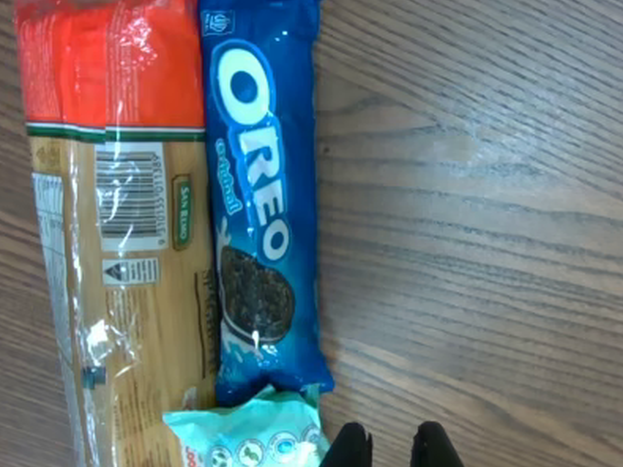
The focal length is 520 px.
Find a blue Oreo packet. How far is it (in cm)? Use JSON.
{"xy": [259, 16], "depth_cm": 20.1}
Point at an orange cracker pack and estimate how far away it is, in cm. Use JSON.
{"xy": [108, 54], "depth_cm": 19.2}
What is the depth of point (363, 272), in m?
0.266
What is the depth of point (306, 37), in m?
0.212
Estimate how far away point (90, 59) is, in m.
0.192
